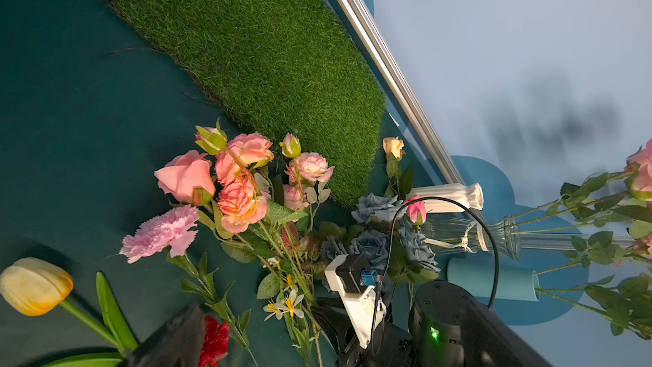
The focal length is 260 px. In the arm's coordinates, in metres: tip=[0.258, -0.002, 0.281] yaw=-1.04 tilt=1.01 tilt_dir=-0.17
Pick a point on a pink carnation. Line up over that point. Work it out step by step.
Pink carnation: at (163, 232)
Where the gripper would land: (154, 250)
Offset right in the picture ≈ -0.006 m, ignoring height (the point only appears right of the landing spot because of the viewpoint)
Offset up in the picture ≈ 0.019 m
Picture right, in the arm's axes = (cos(yaw), sin(yaw)) = (cos(-1.04), sin(-1.04)) = (0.506, -0.862)
Picture up, in the arm's axes = (-sin(yaw), cos(yaw)) = (0.862, 0.506)
Move = offset right × picture right + offset up × picture up = -0.006 × (0.506, -0.862) + 0.019 × (0.862, 0.506) = (0.013, 0.015) m
Target = tip + move = (0.258, -0.002) + (0.013, 0.015) = (0.271, 0.013) m
Length of the move = √(0.013² + 0.015²) = 0.01985 m
Lined up before moving (within 0.02 m)? 0.01985 < 0.02, so yes
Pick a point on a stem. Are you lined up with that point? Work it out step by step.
Stem: at (89, 322)
Where the gripper would land: (154, 250)
Offset right in the picture ≈ -0.044 m
Offset up in the picture ≈ -0.054 m
Picture right, in the arm's axes = (cos(yaw), sin(yaw)) = (cos(-1.04), sin(-1.04)) = (0.506, -0.862)
Picture up, in the arm's axes = (-sin(yaw), cos(yaw)) = (0.862, 0.506)
Move = offset right × picture right + offset up × picture up = -0.044 × (0.506, -0.862) + (-0.054) × (0.862, 0.506) = (-0.069, 0.011) m
Target = tip + move = (0.258, -0.002) + (-0.069, 0.011) = (0.189, 0.009) m
Length of the move = √((-0.069)² + 0.011²) = 0.070 m
Lined up (within 0.02 m)? 0.070 ≥ 0.02, so no
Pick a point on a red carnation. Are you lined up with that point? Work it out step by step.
Red carnation: at (214, 349)
Where the gripper would land: (154, 250)
Offset right in the picture ≈ 0.061 m
Offset up in the picture ≈ -0.096 m
Picture right, in the arm's axes = (cos(yaw), sin(yaw)) = (cos(-1.04), sin(-1.04)) = (0.506, -0.862)
Picture up, in the arm's axes = (-sin(yaw), cos(yaw)) = (0.862, 0.506)
Move = offset right × picture right + offset up × picture up = 0.061 × (0.506, -0.862) + (-0.096) × (0.862, 0.506) = (-0.052, -0.101) m
Target = tip + move = (0.258, -0.002) + (-0.052, -0.101) = (0.206, -0.103) m
Length of the move = √((-0.052)² + (-0.101)²) = 0.114 m
Lined up (within 0.02 m)? 0.114 ≥ 0.02, so no
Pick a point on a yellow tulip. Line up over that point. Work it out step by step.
Yellow tulip: at (35, 285)
Where the gripper would land: (154, 250)
Offset right in the picture ≈ -0.082 m
Offset up in the picture ≈ -0.018 m
Picture right, in the arm's axes = (cos(yaw), sin(yaw)) = (cos(-1.04), sin(-1.04)) = (0.506, -0.862)
Picture up, in the arm's axes = (-sin(yaw), cos(yaw)) = (0.862, 0.506)
Move = offset right × picture right + offset up × picture up = -0.082 × (0.506, -0.862) + (-0.018) × (0.862, 0.506) = (-0.057, 0.062) m
Target = tip + move = (0.258, -0.002) + (-0.057, 0.062) = (0.201, 0.060) m
Length of the move = √((-0.057)² + 0.062²) = 0.084 m
Lined up before moving (within 0.02 m)? 0.084 ≥ 0.02, so no
